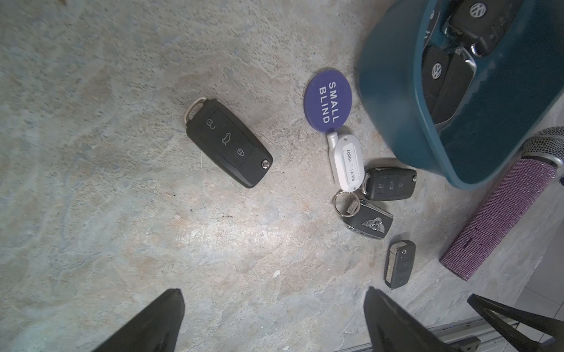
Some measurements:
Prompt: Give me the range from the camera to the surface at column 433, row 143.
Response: About 5.4 inches.

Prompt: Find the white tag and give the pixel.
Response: column 348, row 162

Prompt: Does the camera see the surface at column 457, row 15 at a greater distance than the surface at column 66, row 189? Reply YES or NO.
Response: YES.

